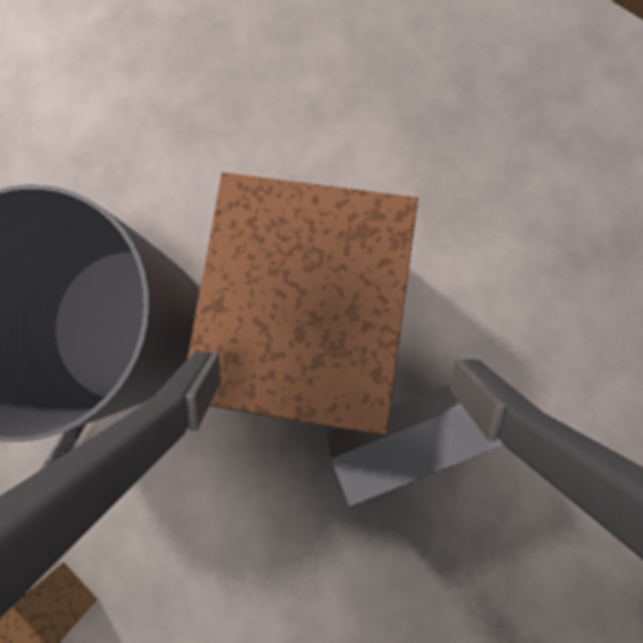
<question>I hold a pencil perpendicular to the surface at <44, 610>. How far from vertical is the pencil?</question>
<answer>Roughly 90°.</answer>
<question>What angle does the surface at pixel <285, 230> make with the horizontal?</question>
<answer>Roughly 0°.</answer>
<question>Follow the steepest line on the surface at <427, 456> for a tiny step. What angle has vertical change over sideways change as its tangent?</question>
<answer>Roughly 0°.</answer>
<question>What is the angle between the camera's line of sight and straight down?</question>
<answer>Roughly 5°.</answer>
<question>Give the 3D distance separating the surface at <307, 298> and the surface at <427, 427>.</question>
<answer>Roughly 81 mm.</answer>
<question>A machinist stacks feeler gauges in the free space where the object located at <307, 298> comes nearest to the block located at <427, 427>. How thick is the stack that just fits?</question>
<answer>Roughly 6 mm.</answer>
